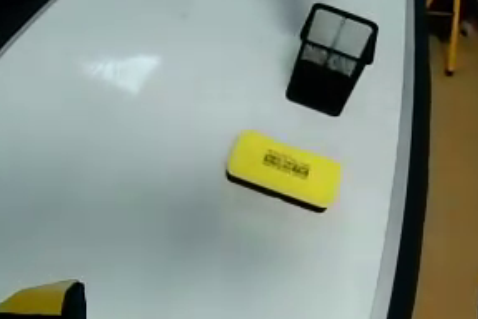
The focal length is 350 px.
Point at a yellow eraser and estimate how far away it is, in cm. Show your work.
Position in the image: (286, 171)
Edges: (231, 151), (337, 190)
Apparent span = sqrt((337 - 231)^2 + (190 - 151)^2) = 113 px
Physical span: about 11.1 cm
Distance = focal length * physical span / apparent span = 350 * 11.1 / 113 = 34.4 cm
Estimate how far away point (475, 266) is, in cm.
118.3
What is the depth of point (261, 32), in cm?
48.2
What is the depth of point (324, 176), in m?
0.34
